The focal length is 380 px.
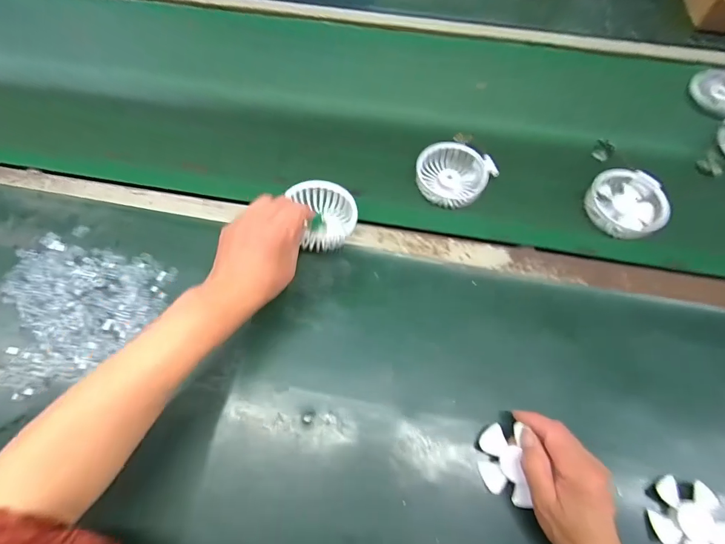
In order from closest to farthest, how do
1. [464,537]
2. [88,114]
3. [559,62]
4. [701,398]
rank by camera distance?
[464,537] → [701,398] → [559,62] → [88,114]

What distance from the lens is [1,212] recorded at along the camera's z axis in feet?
1.604

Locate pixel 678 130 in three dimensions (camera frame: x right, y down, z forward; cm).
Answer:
(47.5, -21.2, 57.8)

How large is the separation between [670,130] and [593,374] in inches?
16.15

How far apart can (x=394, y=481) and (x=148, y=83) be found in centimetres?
83.1

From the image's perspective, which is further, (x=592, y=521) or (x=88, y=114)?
(x=88, y=114)

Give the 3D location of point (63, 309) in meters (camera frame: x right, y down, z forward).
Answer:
(-0.338, 0.043, 0.435)

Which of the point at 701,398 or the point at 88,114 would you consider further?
the point at 88,114

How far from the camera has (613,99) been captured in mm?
628

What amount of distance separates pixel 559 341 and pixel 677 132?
15.64 inches

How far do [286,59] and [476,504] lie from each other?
75.8 cm

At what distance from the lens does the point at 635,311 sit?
1.453 feet

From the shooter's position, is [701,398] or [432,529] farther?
[701,398]

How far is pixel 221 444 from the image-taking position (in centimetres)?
38.5

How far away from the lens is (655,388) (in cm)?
44.0

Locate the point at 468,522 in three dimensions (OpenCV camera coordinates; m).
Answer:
(0.100, 0.236, 0.363)

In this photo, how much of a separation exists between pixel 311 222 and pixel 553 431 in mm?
310

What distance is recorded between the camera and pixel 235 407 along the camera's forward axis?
401 millimetres

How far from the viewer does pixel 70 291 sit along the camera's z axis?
1.453 ft

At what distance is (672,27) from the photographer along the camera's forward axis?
667mm

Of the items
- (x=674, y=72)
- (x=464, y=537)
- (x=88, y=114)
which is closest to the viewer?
(x=464, y=537)

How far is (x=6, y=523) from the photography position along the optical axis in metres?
0.245

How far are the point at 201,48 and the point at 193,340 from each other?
2.094 feet
